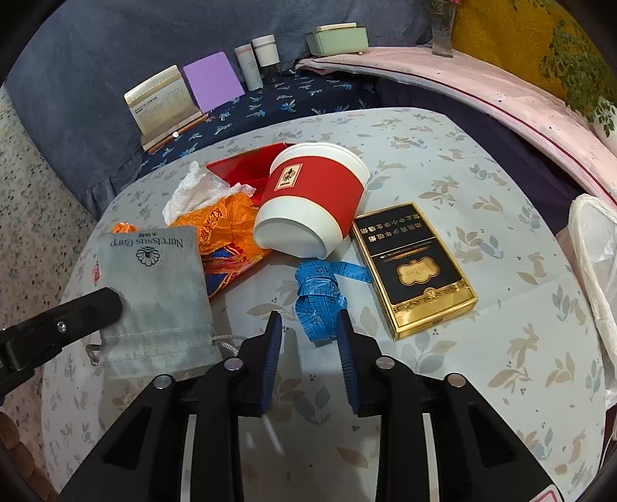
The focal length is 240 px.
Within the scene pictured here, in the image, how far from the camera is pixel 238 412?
0.210ft

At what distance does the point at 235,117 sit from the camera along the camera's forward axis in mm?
513

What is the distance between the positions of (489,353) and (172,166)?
0.488 m

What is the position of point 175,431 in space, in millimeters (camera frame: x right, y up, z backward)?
(-42, -54, -51)

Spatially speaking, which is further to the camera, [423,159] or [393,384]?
[423,159]

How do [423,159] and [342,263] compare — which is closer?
[342,263]

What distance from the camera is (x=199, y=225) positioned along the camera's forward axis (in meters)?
0.181

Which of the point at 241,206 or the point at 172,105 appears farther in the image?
the point at 172,105

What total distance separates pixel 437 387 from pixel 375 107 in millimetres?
764

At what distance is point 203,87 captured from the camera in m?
0.597

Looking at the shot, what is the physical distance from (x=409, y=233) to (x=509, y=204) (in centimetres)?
12.4

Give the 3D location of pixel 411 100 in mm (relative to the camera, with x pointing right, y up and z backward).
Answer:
(289, 453, -526)

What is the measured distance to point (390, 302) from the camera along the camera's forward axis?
0.412 ft

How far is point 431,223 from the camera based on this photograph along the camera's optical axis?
0.166 metres

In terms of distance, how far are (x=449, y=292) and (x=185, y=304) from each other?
151 millimetres

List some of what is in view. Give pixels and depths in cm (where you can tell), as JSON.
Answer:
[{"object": "black-gold box", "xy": [414, 267], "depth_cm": 13.4}, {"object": "crumpled blue tape measure", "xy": [317, 289], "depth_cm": 13.3}, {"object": "white-lined trash bin", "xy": [593, 246]}, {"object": "tipped red paper cup", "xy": [312, 200], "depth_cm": 14.0}]

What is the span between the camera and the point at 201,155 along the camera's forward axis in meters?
0.341

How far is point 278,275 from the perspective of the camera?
0.552 feet
